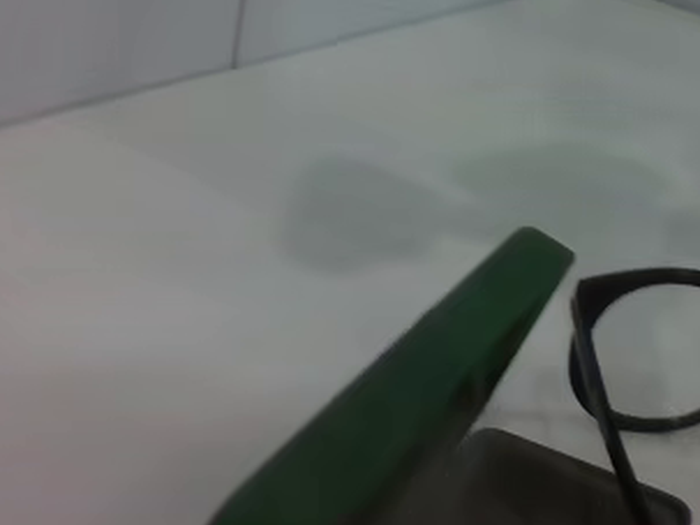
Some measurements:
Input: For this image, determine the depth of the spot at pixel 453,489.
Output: roughly 37.6 centimeters
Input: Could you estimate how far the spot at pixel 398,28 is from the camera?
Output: roughly 76.4 centimeters
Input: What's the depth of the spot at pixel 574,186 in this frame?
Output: roughly 60.8 centimeters
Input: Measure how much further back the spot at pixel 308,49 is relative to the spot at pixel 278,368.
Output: roughly 26.8 centimeters
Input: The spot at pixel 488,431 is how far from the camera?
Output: roughly 40.8 centimeters
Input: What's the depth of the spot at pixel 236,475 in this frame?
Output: roughly 38.3 centimeters
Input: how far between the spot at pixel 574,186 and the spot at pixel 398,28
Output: roughly 19.6 centimeters
